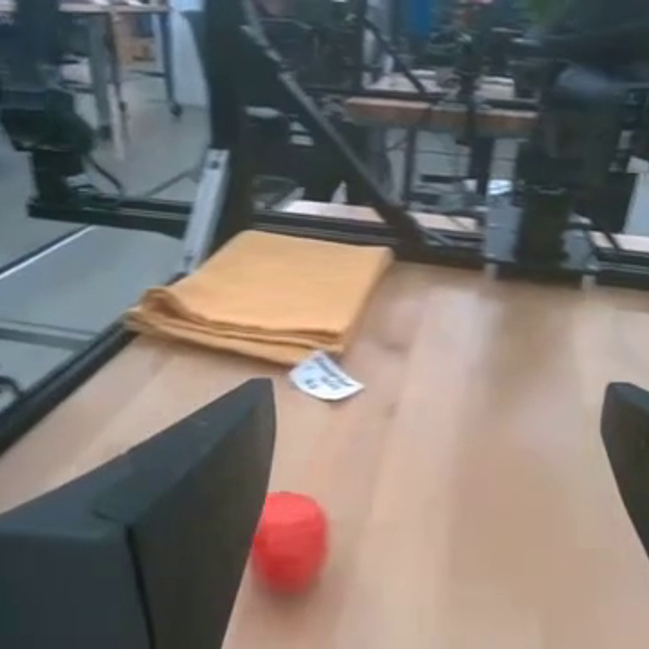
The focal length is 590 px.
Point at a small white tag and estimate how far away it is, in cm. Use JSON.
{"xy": [318, 377], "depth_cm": 45.0}
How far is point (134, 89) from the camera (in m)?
4.889
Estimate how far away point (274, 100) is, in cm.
63.2
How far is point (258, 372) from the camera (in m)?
0.461
